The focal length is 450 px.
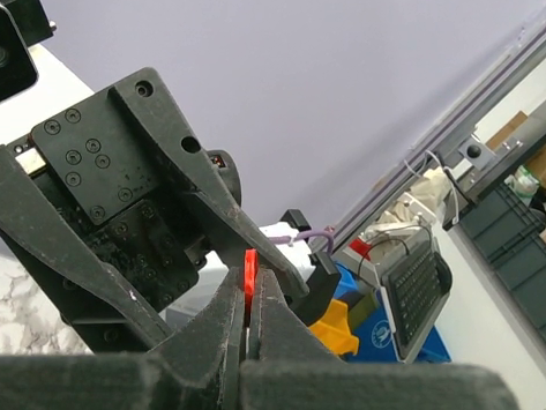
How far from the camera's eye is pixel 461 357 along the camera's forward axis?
241.7cm

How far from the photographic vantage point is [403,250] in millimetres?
866

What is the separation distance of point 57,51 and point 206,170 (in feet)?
1.734

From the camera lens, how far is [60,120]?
194mm

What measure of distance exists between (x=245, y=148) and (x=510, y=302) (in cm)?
211.5

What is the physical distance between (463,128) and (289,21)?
0.350 m

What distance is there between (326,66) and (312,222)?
0.313m

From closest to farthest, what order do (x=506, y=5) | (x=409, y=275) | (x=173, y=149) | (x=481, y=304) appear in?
1. (x=173, y=149)
2. (x=506, y=5)
3. (x=409, y=275)
4. (x=481, y=304)

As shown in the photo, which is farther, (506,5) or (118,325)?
(506,5)

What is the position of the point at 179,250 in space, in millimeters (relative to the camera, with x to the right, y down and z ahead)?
(-45, 22, 219)

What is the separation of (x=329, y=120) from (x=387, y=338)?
197.3 cm

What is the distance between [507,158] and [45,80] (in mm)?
639

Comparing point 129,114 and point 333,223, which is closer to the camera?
point 129,114

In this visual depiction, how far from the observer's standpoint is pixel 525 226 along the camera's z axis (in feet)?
7.756

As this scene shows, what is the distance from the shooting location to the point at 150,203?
21.1 centimetres

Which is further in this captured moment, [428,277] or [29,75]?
[428,277]

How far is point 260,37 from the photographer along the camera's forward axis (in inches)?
25.31

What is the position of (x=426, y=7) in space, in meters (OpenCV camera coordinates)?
(0.220, -0.283, 0.655)

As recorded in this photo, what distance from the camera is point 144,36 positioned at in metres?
0.618

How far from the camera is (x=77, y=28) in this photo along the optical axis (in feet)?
1.963

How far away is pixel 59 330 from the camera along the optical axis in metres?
0.734

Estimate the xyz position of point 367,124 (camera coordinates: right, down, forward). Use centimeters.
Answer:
(15.9, -13.5, 76.5)

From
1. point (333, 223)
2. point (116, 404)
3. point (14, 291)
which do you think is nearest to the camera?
point (116, 404)
